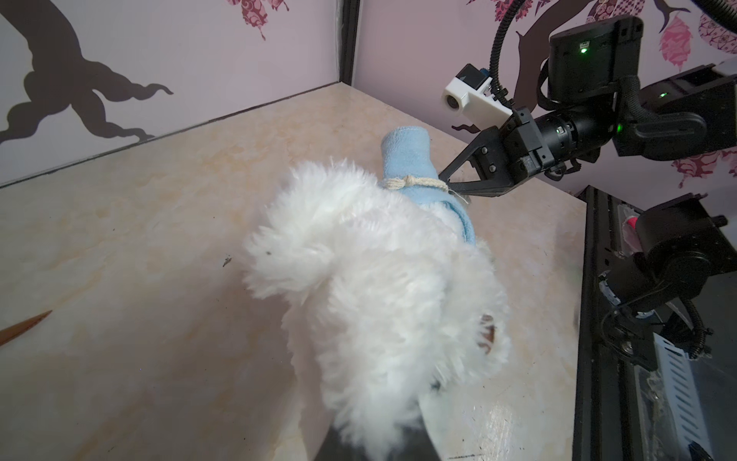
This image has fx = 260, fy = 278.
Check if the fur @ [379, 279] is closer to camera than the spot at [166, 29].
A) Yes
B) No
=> A
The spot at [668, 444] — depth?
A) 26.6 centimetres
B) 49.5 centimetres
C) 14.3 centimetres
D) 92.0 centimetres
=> A
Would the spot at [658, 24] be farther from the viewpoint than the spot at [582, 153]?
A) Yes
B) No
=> A
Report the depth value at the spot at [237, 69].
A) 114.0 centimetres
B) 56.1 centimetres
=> B
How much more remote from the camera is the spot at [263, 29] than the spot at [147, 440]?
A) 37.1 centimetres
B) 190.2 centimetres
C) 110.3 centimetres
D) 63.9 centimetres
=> A
